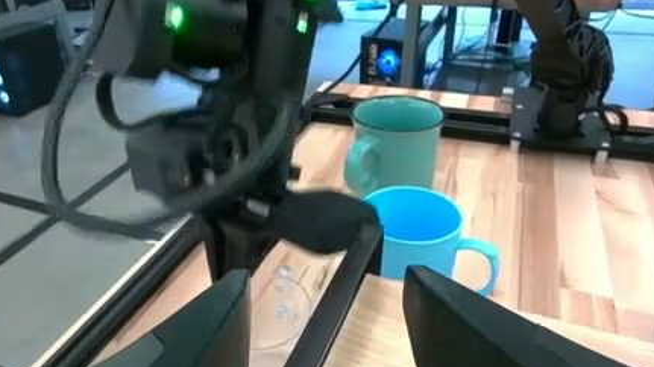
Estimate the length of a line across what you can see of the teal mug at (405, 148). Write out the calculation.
Physical span ~ 9.6 cm
Edge pixels: (354, 141), (435, 153)
Span in pixels = sqrt((435 - 354)**2 + (153 - 141)**2) = 82 px
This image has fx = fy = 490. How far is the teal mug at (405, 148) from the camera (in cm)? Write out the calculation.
Distance = focal length * physical span / span in pixels = 490 * 9.6 / 82 = 57.4 cm
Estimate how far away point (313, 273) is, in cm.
49.4
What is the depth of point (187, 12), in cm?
25.4
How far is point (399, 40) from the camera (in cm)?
244.4
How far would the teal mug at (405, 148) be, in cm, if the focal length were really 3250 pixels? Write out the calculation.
Distance = focal length * physical span / span in pixels = 3250 * 9.6 / 82 = 380.5 cm
